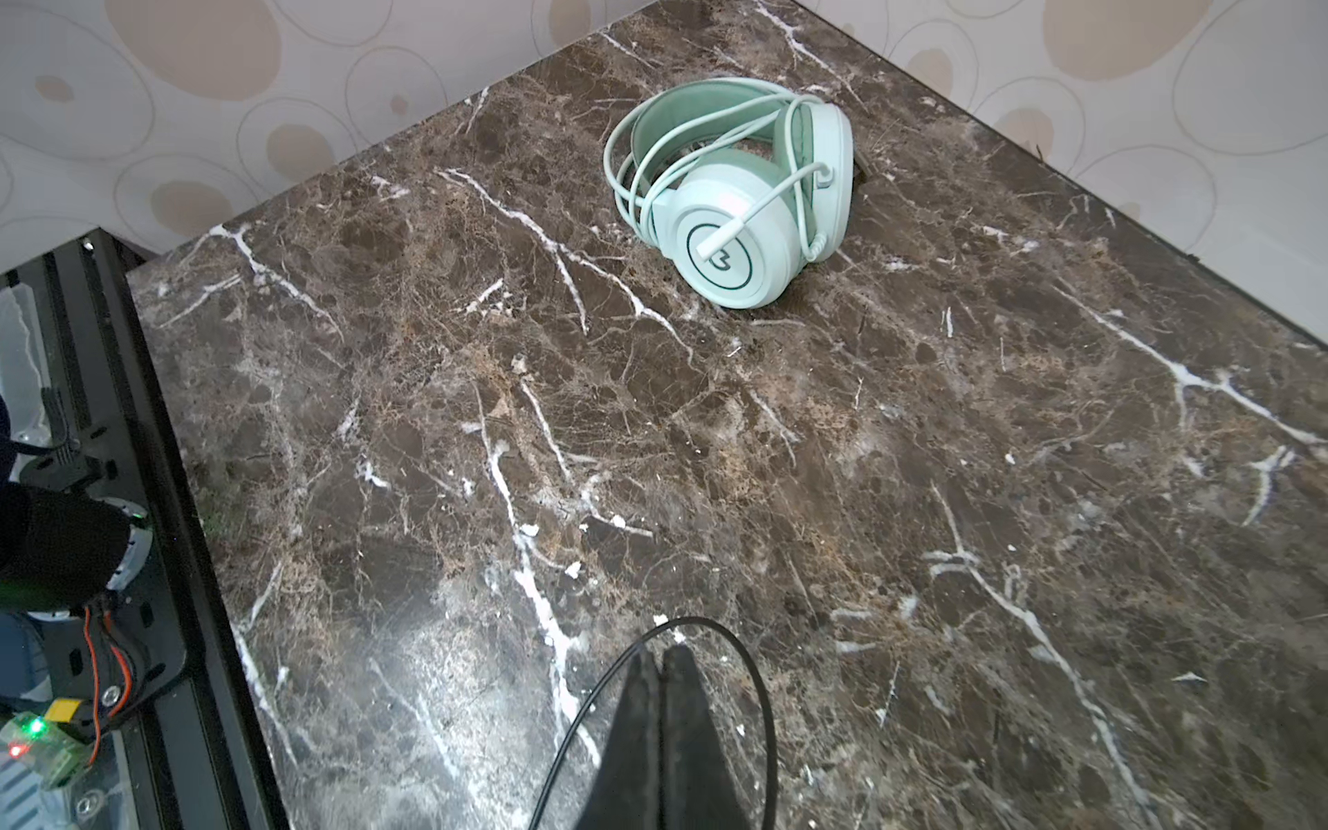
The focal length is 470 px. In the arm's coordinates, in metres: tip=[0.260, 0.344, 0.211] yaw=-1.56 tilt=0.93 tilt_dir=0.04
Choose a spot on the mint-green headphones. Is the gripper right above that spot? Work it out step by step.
Mint-green headphones: at (735, 261)
Spot straight below the gripper: (674, 664)
Offset right in the image ≈ 0.047 m
Offset up in the image ≈ 0.229 m
Image right, in the arm's axes = (cos(yaw), sin(yaw)) = (cos(-1.56), sin(-1.56)) = (0.011, -1.000)
Image up, in the arm's axes = (-sin(yaw), cos(yaw)) = (1.000, 0.011)
Move = offset right × image right + offset up × image up = 0.047 × (0.011, -1.000) + 0.229 × (1.000, 0.011) = (0.230, -0.044) m
New position = tip + move = (0.260, 0.344) + (0.230, -0.044) = (0.490, 0.300) m
Length of the move = √(0.230² + (-0.044)²) = 0.234 m
Lined up (within 0.02 m)? 0.234 ≥ 0.02, so no
